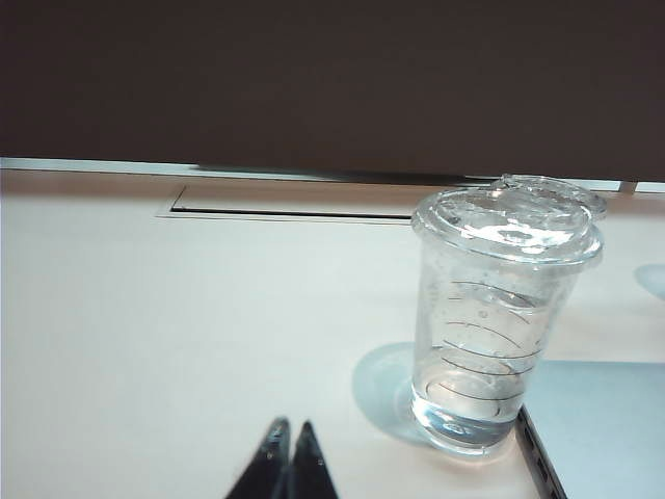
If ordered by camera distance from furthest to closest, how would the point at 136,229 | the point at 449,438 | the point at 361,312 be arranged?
the point at 136,229 → the point at 361,312 → the point at 449,438

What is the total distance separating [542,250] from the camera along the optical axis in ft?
0.738

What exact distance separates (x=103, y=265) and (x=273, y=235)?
182mm

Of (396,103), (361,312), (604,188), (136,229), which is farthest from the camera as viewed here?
(604,188)

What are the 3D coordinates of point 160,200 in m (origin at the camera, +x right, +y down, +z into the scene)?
(-0.242, -0.068, 0.633)

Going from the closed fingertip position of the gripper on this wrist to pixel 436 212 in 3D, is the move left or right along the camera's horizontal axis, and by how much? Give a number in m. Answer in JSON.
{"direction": "right", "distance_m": 0.061}

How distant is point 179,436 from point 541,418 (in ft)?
0.743

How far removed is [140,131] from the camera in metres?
0.661

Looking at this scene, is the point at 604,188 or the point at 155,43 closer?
the point at 155,43

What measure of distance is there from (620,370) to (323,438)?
0.716 feet

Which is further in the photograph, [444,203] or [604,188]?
[604,188]

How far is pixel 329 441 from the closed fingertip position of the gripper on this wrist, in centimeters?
21.9

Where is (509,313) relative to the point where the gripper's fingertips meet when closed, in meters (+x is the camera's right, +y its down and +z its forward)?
(0.094, -0.006, 0.144)

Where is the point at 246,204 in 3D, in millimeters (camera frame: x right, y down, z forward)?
(-128, -63, 639)

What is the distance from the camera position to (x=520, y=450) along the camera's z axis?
0.299m

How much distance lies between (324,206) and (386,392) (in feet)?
1.160

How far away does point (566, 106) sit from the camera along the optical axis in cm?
67.2

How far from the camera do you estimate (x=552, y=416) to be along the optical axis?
0.299 m

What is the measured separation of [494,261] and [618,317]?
0.296 metres

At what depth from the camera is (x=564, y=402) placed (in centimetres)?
31.0

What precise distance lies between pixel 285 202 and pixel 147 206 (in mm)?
179

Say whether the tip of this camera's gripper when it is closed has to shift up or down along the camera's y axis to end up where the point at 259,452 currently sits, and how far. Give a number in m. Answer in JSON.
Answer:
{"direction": "down", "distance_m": 0.085}

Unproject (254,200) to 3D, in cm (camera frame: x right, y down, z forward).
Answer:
(-12.1, -7.0, 65.3)

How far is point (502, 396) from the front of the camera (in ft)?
0.875

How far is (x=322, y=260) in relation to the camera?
50.9cm

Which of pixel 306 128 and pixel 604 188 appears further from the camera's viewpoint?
pixel 604 188

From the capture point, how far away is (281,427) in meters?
0.305
